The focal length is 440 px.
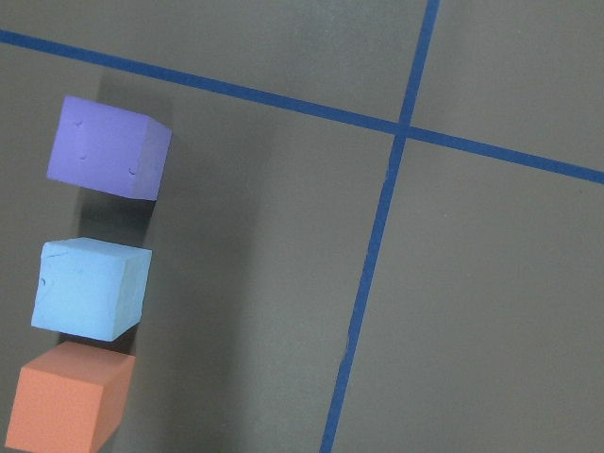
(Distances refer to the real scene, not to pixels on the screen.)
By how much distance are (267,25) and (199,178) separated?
0.14m

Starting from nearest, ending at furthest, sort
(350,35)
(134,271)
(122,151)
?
1. (122,151)
2. (134,271)
3. (350,35)

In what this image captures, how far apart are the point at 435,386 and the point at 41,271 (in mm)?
330

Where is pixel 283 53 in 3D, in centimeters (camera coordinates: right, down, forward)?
(-1.6, -14.5, 36.8)

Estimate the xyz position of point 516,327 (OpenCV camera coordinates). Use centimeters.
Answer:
(18.9, 9.1, 38.2)

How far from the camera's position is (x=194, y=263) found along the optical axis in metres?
0.37

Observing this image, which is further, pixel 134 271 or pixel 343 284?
pixel 343 284

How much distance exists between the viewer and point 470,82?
0.37m

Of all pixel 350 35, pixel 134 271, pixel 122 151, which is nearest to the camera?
pixel 122 151

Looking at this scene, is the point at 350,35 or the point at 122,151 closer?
the point at 122,151

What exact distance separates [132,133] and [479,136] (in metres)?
0.28

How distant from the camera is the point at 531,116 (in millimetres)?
375

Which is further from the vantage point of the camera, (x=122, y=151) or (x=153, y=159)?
(x=153, y=159)

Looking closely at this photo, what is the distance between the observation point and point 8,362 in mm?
374

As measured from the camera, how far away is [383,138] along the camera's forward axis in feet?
1.22

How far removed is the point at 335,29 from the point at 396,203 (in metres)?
0.16

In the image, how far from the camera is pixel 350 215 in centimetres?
37.5

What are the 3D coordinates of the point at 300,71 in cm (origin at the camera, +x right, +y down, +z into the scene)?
(-0.1, -13.0, 36.9)

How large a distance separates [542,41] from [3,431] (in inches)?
22.69

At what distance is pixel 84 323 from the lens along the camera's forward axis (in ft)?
1.02

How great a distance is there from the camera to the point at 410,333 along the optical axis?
1.248 feet

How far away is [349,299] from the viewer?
0.38 meters

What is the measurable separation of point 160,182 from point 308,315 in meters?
0.17
